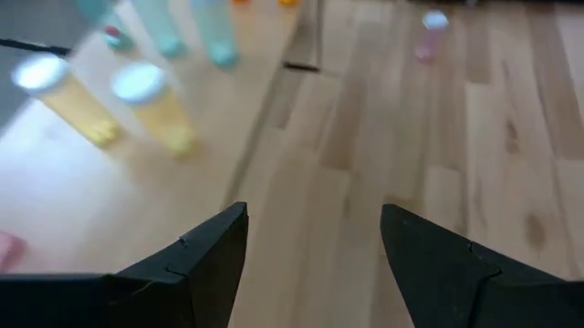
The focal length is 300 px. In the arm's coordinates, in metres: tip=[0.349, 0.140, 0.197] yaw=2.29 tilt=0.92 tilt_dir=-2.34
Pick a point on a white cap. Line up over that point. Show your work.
White cap: pixel (39, 74)
Spot straight below the gripper: (326, 301)
Error right in the picture ≈ -0.156 m
Error up in the picture ≈ 0.091 m
Picture right, in the arm's axes = (cos(yaw), sin(yaw)) = (cos(2.29), sin(2.29)) = (-0.659, 0.752)
Picture up, in the arm's axes = (-sin(yaw), cos(yaw)) = (-0.752, -0.659)
Move = error right * picture right + error up * picture up = -0.156 * (-0.659, 0.752) + 0.091 * (-0.752, -0.659) = (0.034, -0.177) m
New position = tip + move = (0.349, 0.140) + (0.034, -0.177) = (0.383, -0.037) m
Distance to move = sqrt(0.034^2 + (-0.177)^2) = 0.180 m
Lined up to begin with (within 0.02 m)? 0.180 >= 0.02, so no
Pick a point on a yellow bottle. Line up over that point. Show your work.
Yellow bottle: pixel (140, 87)
Spot straight below the gripper: (326, 301)
Error right in the picture ≈ -0.091 m
Error up in the picture ≈ 0.074 m
Picture right, in the arm's axes = (cos(yaw), sin(yaw)) = (cos(2.29), sin(2.29)) = (-0.659, 0.752)
Picture up, in the arm's axes = (-sin(yaw), cos(yaw)) = (-0.752, -0.659)
Move = error right * picture right + error up * picture up = -0.091 * (-0.659, 0.752) + 0.074 * (-0.752, -0.659) = (0.004, -0.117) m
New position = tip + move = (0.349, 0.140) + (0.004, -0.117) = (0.353, 0.023) m
Distance to move = sqrt(0.004^2 + (-0.117)^2) = 0.117 m
Lined up to begin with (within 0.02 m)? 0.117 >= 0.02, so no
